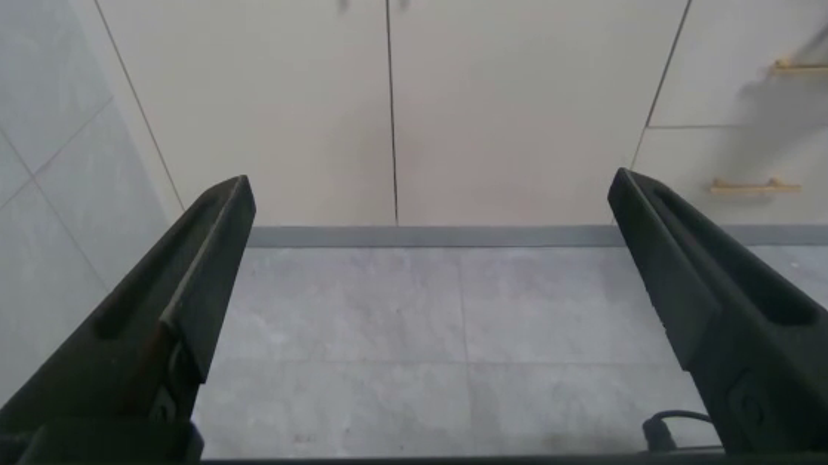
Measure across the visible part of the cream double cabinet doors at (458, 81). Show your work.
True size: about 83.3 cm
Edge pixels: (131, 81), (659, 81)
Size in pixels = 659 - 131 = 528 px
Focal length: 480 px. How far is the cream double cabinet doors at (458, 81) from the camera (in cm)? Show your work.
Distance from the camera = focal length * true size / size in pixels = 480 * 83.3 / 528 = 75.7 cm
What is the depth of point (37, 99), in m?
0.605
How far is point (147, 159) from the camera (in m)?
0.845
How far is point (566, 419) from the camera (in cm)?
77.4
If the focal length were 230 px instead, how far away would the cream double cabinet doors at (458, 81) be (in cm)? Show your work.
Distance from the camera = focal length * true size / size in pixels = 230 * 83.3 / 528 = 36.3 cm
